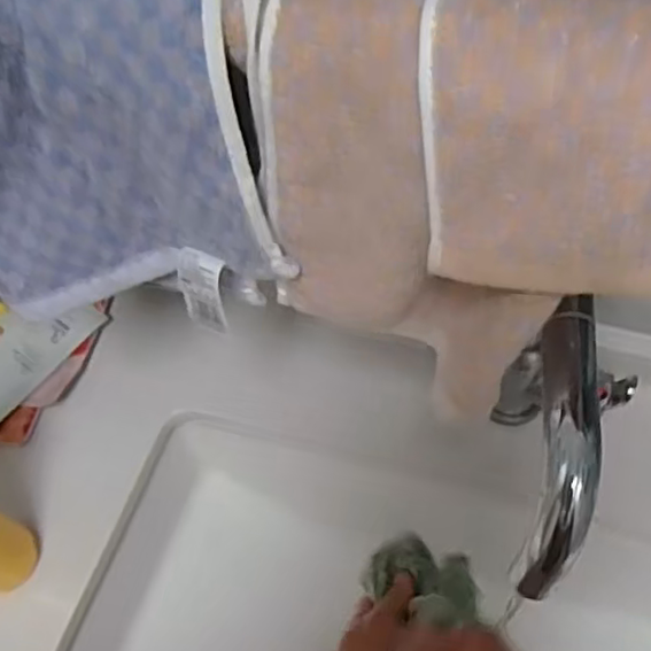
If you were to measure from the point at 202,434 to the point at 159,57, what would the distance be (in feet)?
1.25

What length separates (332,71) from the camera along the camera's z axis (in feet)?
0.92

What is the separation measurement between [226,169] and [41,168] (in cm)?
10.4

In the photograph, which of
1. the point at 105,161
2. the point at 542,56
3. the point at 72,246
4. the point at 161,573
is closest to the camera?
the point at 542,56

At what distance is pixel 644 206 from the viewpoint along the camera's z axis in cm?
24.4

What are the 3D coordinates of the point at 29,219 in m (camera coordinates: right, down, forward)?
(-0.145, -0.049, 0.383)

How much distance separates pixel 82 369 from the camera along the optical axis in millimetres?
616

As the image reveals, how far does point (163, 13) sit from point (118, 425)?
0.43 meters

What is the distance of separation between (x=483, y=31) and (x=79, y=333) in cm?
46.9

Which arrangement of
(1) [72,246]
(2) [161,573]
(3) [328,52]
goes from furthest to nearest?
(2) [161,573] > (1) [72,246] > (3) [328,52]

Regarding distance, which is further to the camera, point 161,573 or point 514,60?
point 161,573

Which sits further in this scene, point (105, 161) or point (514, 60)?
point (105, 161)

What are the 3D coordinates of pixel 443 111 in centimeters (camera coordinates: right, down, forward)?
(4.1, -7.2, 26.7)

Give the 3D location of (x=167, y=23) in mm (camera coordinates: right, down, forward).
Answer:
(-57, -107, 289)

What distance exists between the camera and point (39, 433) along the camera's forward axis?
604 mm

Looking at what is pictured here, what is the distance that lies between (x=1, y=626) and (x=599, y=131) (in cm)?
65.7

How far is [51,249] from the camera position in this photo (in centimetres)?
39.0

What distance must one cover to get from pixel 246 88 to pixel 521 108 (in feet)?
0.34

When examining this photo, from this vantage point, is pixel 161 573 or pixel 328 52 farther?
pixel 161 573

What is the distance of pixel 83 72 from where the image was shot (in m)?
0.31

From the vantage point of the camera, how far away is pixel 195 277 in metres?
0.38

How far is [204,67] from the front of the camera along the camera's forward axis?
0.961 feet

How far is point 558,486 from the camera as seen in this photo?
0.29 meters
